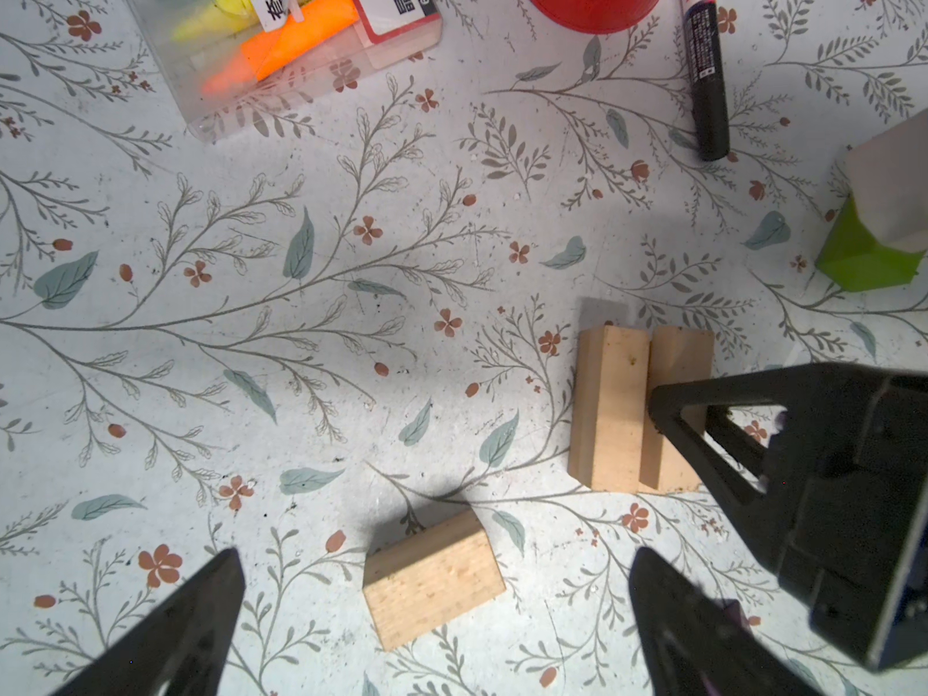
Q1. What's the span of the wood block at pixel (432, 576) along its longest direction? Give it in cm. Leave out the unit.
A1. 6.0

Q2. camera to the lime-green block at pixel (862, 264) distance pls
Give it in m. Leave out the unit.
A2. 0.223

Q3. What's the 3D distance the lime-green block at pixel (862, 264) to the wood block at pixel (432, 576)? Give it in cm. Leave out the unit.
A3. 28.6

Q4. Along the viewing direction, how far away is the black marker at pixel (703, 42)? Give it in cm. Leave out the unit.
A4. 22.5

